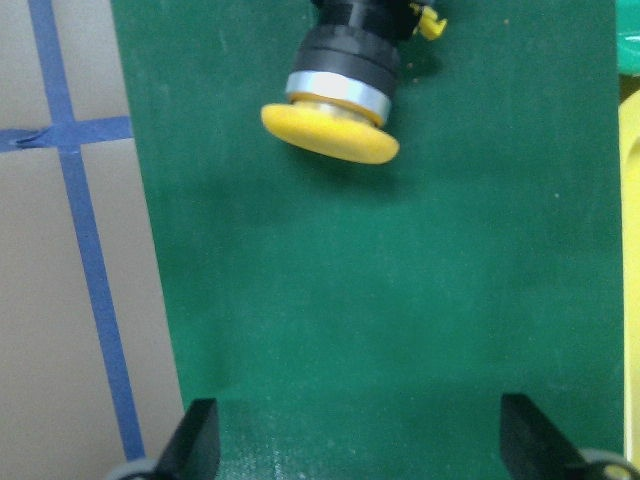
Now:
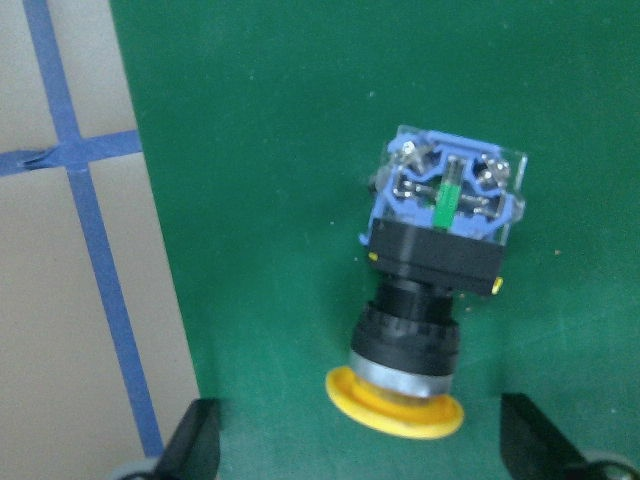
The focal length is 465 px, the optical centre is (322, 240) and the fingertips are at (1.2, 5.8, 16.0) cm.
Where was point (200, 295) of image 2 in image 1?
[182, 264]
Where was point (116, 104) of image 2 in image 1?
[110, 90]
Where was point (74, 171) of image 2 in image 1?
[66, 152]
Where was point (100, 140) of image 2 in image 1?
[93, 124]
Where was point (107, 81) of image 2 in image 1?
[103, 66]
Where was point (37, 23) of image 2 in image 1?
[38, 6]
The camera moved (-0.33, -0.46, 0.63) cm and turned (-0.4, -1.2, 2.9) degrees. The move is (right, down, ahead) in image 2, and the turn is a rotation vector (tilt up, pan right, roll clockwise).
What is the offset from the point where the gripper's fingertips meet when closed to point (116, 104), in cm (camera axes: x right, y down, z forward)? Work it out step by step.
Same point in image 1: (110, 90)
Lens distortion: small
With the camera's turn undone = (110, 90) rotated by (0.4, 1.2, -2.9) degrees = (114, 98)
Disparity in y = 98 - 104 = -6 px, too small to triangulate
Estimated depth ≈ 20.1 cm
Right of the camera = (x - centre x) · depth / focal length = (116 - 322) · 20.1 / 465 = -8.9 cm
Down from the camera = (y - centre y) · depth / focal length = (104 - 240) · 20.1 / 465 = -5.9 cm
From the fingertips = (right, down, depth) - fingertips = (-8.9, -5.9, 20.1) - (1.2, 5.8, 16.0) = (-10.1, -11.7, 4.1) cm
If I closed now, would that point be between the fingertips? no
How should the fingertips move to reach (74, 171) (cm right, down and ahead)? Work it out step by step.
Same point in image 1: (66, 152)
Lens distortion: small
With the camera's turn undone = (66, 152) rotated by (0.4, 1.2, -2.9) degrees = (74, 162)
Disparity in y = 162 - 171 = -9 px, too small to triangulate
Estimated depth ≈ 20.5 cm
Right of the camera = (x - centre x) · depth / focal length = (74 - 322) · 20.5 / 465 = -10.9 cm
Down from the camera = (y - centre y) · depth / focal length = (171 - 240) · 20.5 / 465 = -3.0 cm
From the fingertips = (right, down, depth) - fingertips = (-10.9, -3.0, 20.5) - (1.2, 5.8, 16.0) = (-12.1, -8.8, 4.5) cm
If I closed now, would that point be between the fingertips? no
